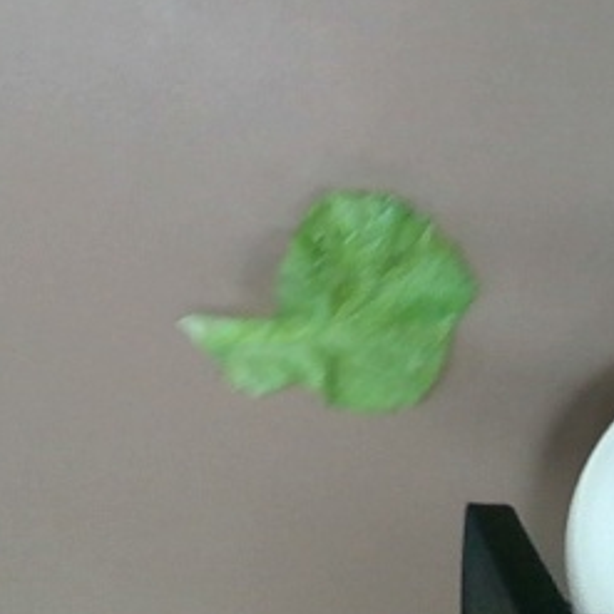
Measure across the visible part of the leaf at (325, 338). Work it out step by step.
Real size: about 14.3 cm
Edge pixels: (263, 394), (442, 237)
Size in pixels = sqrt((442 - 263)^2 + (394 - 237)^2) = 238 px
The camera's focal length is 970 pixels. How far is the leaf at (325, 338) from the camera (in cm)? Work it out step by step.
Depth = focal length * real size / size in pixels = 970 * 14.3 / 238 = 58.3 cm
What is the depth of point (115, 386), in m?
0.60
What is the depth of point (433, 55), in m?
0.56
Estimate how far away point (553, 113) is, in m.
0.55
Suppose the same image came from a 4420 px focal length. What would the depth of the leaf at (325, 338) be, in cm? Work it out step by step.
Depth = focal length * real size / size in pixels = 4420 * 14.3 / 238 = 265.6 cm
